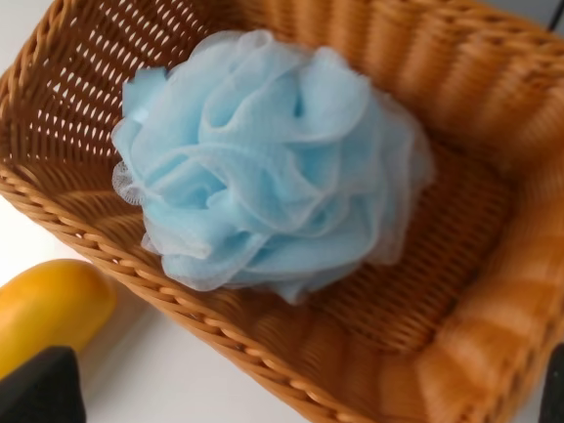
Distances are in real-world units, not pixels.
- Kindly provide the distance between the spot at (523, 387) and the spot at (148, 27).
- approximately 294 mm
- Tell me the distance between the spot at (270, 410) and the spot at (397, 242).
- approximately 128 mm
- Judging from the image, how far is the spot at (473, 336) from the spot at (552, 200)?
- approximately 84 mm
- Would you say the spot at (270, 410) is behind the spot at (523, 387), depth-wise, from the camera's view? Yes or no?
- yes
- Can you tell how far the spot at (552, 200) is from the camera?
- approximately 315 mm
- Taking 130 mm as the threshold, is the spot at (473, 336) beyond it from the camera? Yes or no?
- yes
- Estimate the camera's range to the spot at (148, 27).
- approximately 378 mm
